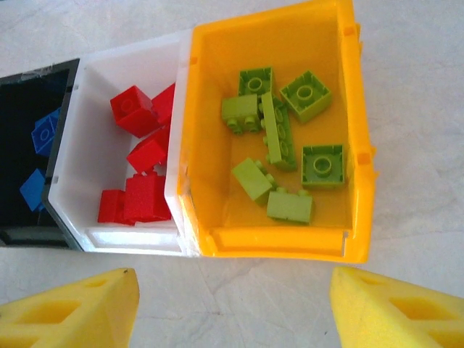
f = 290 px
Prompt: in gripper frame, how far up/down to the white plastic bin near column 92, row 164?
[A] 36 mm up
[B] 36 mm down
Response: [B]

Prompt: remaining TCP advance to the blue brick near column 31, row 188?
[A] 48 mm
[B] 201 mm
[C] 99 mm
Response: [B]

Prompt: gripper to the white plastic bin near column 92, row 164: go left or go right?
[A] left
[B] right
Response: [A]

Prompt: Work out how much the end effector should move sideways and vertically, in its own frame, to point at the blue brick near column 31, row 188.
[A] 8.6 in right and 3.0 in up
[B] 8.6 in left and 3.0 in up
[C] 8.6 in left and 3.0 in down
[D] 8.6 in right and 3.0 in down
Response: [C]

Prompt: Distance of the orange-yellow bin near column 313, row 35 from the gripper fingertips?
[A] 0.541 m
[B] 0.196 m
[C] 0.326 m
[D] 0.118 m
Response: [B]

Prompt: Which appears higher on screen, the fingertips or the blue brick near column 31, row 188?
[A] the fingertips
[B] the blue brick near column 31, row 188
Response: [B]

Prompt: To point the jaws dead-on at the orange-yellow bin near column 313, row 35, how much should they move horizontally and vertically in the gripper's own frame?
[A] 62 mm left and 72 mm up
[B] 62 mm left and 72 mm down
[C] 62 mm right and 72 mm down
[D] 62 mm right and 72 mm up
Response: [D]

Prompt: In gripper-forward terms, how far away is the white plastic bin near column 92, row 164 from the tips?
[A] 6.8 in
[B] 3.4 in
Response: [A]

